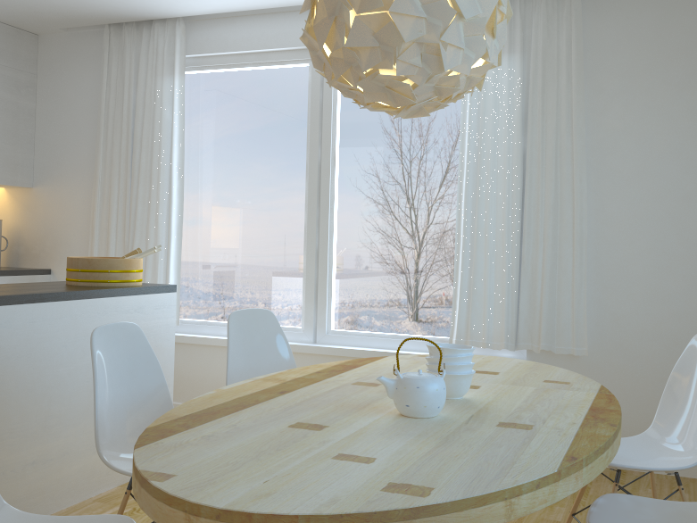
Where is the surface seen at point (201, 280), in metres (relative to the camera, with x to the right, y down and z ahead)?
(-1.02, 0.13, 5.48)

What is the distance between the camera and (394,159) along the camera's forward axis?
16.2 feet

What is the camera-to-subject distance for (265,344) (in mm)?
3454

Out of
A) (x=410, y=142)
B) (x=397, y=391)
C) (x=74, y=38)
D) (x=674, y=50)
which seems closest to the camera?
(x=397, y=391)

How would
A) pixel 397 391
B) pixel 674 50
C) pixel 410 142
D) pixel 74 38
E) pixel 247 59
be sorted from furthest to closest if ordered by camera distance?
1. pixel 74 38
2. pixel 247 59
3. pixel 410 142
4. pixel 674 50
5. pixel 397 391

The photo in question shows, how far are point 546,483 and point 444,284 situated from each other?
10.5 ft

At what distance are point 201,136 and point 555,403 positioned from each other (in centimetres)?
373

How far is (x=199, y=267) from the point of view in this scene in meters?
5.48

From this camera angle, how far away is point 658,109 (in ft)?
14.0

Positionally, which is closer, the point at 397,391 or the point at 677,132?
the point at 397,391

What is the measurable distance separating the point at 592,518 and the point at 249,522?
1.15 metres

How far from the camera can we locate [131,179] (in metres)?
5.46

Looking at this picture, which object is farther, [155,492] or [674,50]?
[674,50]

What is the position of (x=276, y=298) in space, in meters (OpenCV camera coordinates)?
(-0.48, 0.24, 5.26)

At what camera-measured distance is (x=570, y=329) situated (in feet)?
14.4

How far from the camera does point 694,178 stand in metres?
4.20

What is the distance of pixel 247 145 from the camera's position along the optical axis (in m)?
5.33

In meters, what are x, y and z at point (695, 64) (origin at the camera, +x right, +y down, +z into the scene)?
(1.87, -1.06, 4.19)

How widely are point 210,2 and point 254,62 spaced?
0.52 m

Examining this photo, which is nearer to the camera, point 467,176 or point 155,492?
point 155,492

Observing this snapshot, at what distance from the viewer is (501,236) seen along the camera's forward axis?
14.8 feet

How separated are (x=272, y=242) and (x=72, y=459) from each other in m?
2.12

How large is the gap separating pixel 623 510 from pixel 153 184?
399cm
